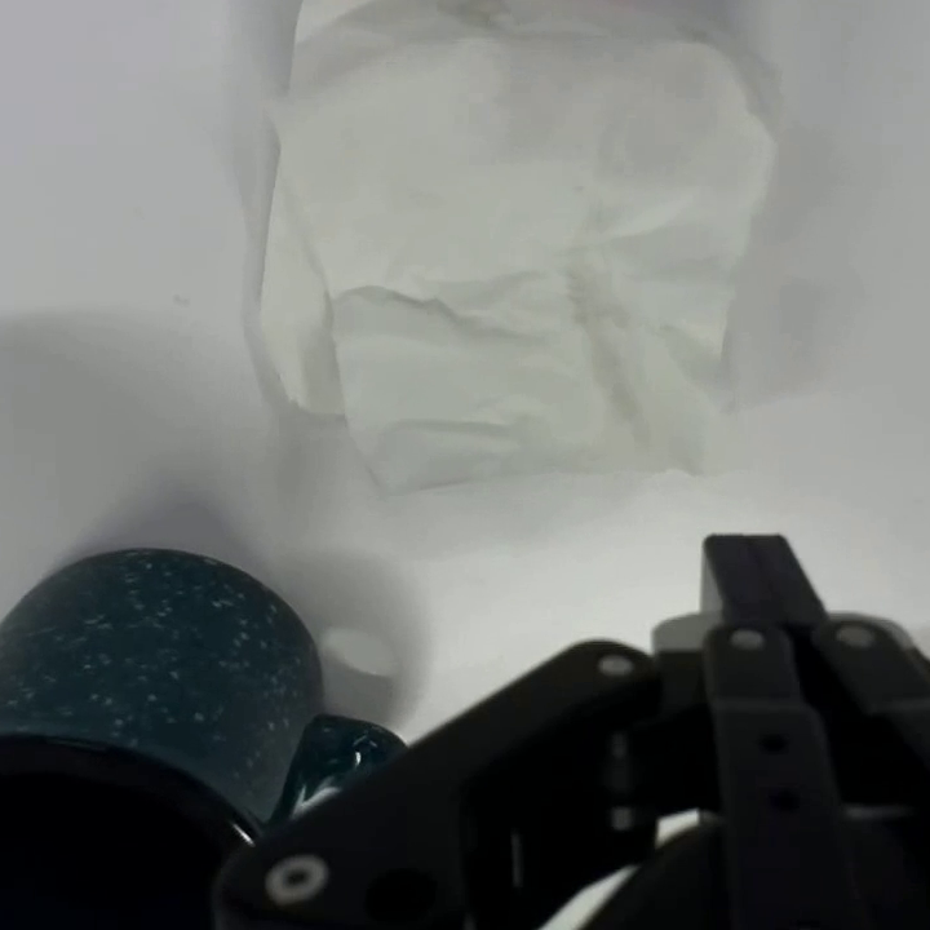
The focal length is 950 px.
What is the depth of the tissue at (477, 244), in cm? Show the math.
True span ≈ 12.5 cm
Opposite edges: (269, 229), (741, 265)
Span in the image = √((741 - 269)² + (265 - 229)²) = 473 px
Distance from the camera = focal length · true span / span in the image = 950 · 12.5 / 473 = 25.1 cm
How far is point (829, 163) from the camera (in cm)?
25.2
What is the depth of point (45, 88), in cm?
22.6
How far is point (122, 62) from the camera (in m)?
0.225
